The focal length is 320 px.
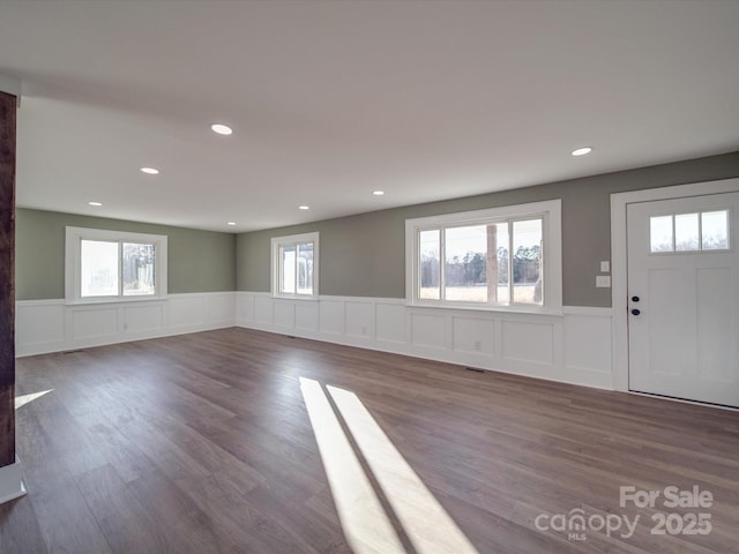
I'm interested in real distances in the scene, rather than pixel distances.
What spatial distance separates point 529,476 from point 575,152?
2.80 metres

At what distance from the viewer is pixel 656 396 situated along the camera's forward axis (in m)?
3.34

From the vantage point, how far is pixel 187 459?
7.32ft

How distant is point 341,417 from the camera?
290 cm

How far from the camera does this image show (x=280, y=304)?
730cm

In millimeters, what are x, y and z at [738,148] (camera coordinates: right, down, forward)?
(3405, -1188, 2908)

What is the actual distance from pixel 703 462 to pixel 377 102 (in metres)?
3.35

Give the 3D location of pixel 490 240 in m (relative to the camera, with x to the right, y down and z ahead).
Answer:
(1.73, -0.52, 4.53)

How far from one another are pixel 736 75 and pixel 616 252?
2.00 metres

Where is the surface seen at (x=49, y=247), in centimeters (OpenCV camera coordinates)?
(-559, -51, 550)

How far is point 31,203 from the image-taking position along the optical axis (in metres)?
4.93

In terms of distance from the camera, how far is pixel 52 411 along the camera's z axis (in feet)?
9.97

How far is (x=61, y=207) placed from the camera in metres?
5.19

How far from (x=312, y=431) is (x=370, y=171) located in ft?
8.72

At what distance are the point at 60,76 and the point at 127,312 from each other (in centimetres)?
587

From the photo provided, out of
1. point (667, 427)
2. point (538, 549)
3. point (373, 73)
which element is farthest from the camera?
point (667, 427)

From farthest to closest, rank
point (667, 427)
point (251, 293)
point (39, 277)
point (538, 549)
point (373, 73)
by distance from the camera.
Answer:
point (251, 293), point (39, 277), point (667, 427), point (373, 73), point (538, 549)

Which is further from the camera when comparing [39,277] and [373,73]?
[39,277]

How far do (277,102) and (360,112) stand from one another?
0.57 m

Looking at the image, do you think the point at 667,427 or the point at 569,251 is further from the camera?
the point at 569,251

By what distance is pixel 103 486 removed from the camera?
1.96 meters

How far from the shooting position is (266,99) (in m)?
2.10
